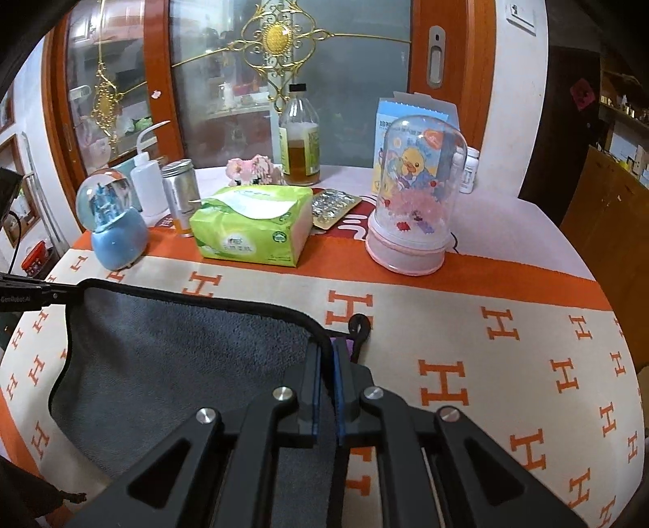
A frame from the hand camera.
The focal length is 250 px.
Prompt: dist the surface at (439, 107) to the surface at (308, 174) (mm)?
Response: 264 mm or so.

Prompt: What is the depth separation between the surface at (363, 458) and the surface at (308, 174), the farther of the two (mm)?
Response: Estimated 290 mm.

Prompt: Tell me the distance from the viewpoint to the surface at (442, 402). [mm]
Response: The camera is 175 mm from the surface at (442, 402).

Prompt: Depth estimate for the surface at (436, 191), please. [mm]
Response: Approximately 222 mm.

